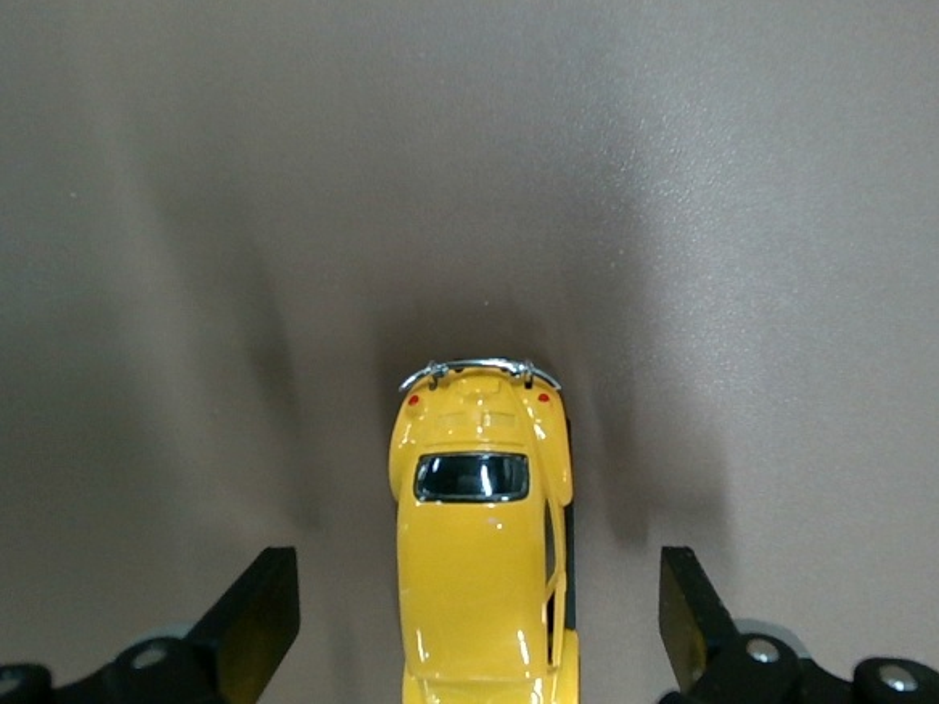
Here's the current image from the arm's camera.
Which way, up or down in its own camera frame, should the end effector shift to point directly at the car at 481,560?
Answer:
up
